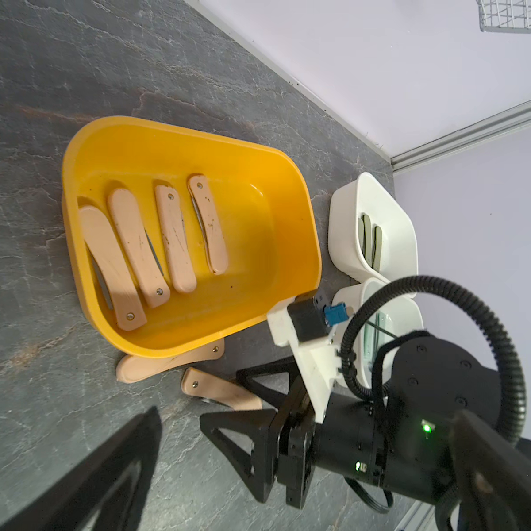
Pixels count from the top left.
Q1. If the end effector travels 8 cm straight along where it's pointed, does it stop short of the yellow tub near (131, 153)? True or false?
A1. true

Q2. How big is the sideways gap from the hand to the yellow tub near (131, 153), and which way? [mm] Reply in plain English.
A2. To line the gripper up with the yellow tub near (131, 153), it needs to move 137 mm left.

